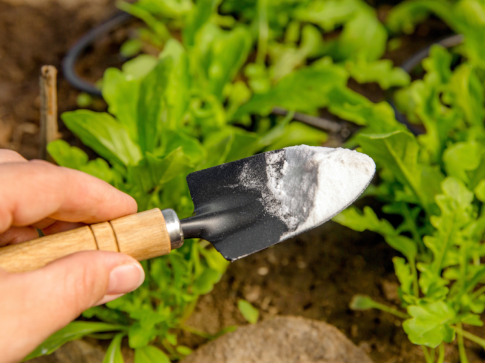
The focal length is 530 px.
How much further from the camera does the green leaf at column 299, row 90 appear to be than the baking soda pile at column 311, row 184? Give it in mm. A rough figure will do. Reply in plain English. Close to 120 mm.
How much further from the camera does the surface at column 236, row 279 appear to be than the trowel blade at column 272, row 196? Give it in mm. A rough figure will do. Reply in plain English. Close to 89 mm.
How much further from the camera does the surface at column 410, row 67 appear to be than the metal ferrule at column 173, row 228? Give it in mm. A rough figure will do. Reply in plain English. Close to 210 mm.
Looking at this photo, what's the depth of the surface at column 243, row 210? Give it in mm. A rough figure will do. Reply in plain English. The surface at column 243, row 210 sits about 249 mm away.
